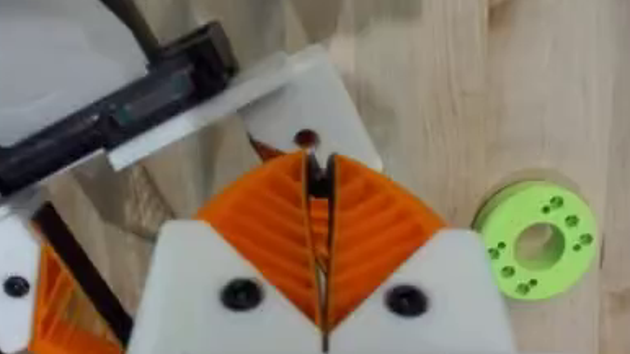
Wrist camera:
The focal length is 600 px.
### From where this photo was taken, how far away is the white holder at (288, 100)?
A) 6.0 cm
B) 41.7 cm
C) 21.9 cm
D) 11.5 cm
C

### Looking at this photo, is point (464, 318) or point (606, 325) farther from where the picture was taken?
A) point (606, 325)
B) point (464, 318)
A

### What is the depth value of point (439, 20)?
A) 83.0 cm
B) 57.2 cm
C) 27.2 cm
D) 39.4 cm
D

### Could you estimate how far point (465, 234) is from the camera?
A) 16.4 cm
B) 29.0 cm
A

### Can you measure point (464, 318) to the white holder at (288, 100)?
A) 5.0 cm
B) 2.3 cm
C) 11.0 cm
C

